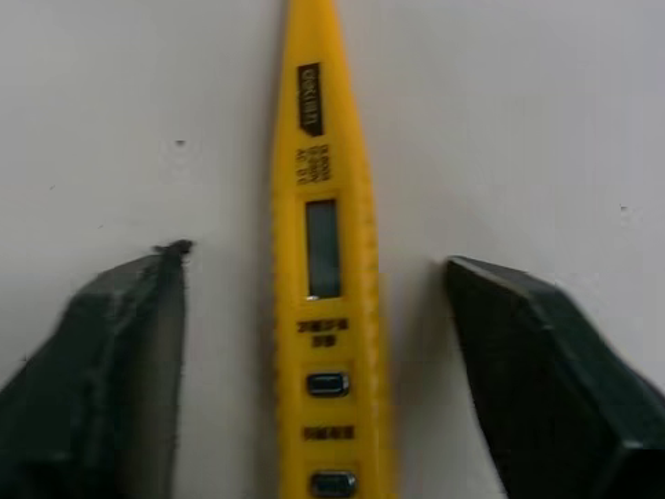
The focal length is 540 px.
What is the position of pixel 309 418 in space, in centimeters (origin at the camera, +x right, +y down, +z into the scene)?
(-0.4, 2.6, 8.2)

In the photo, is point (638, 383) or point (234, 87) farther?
point (234, 87)

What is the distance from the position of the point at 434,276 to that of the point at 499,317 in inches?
0.58

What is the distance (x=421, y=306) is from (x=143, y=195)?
0.173 feet

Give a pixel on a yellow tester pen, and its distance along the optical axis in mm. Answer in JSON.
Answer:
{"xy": [325, 265], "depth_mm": 87}

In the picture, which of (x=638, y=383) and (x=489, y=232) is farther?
(x=489, y=232)

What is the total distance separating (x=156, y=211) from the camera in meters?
0.095

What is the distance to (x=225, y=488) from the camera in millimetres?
85

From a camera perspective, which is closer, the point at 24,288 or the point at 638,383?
the point at 638,383

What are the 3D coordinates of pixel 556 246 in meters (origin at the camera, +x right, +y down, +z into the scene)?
(0.039, -0.001, 0.097)

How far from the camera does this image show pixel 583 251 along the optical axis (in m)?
0.097

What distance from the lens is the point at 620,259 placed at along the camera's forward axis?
97 millimetres

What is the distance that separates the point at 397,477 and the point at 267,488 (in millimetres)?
21

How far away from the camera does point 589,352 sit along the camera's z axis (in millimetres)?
67

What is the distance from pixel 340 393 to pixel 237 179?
4.1 centimetres

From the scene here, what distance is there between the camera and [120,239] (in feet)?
0.307

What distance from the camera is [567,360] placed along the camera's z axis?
66 millimetres

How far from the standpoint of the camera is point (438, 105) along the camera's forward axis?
10.0 centimetres
